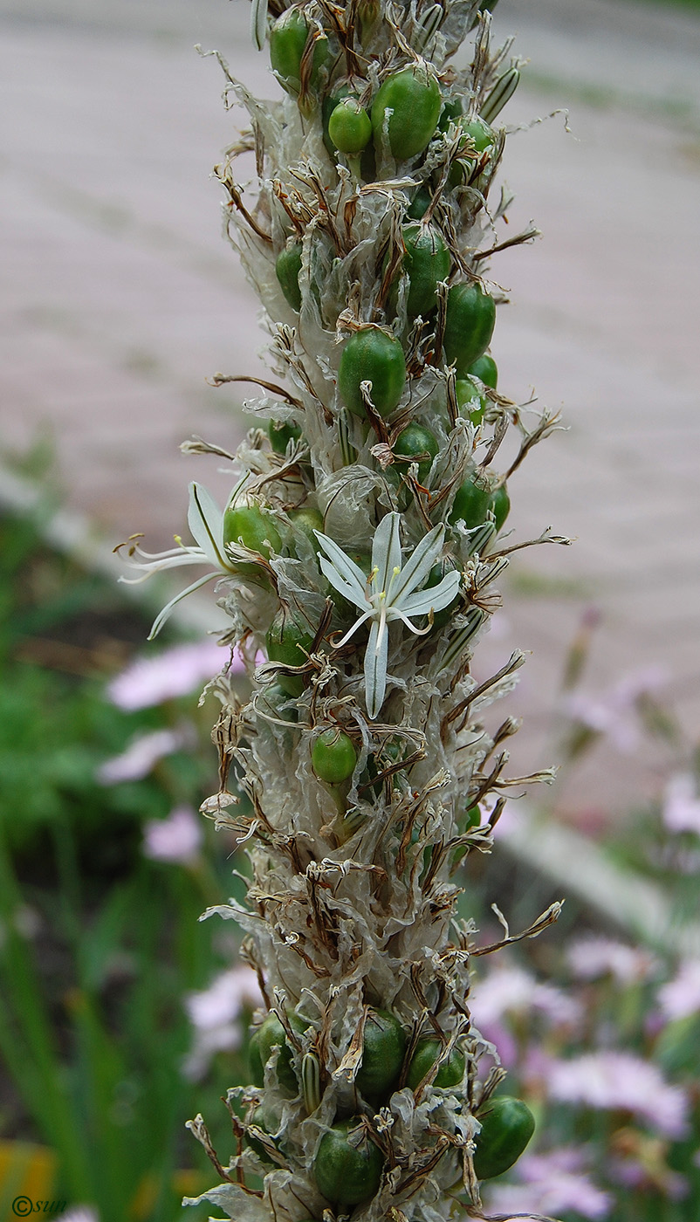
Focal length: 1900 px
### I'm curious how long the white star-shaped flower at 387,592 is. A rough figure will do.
3 centimetres.

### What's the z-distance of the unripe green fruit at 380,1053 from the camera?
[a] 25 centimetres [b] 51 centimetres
a

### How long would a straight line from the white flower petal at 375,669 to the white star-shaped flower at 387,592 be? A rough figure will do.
1 centimetre.

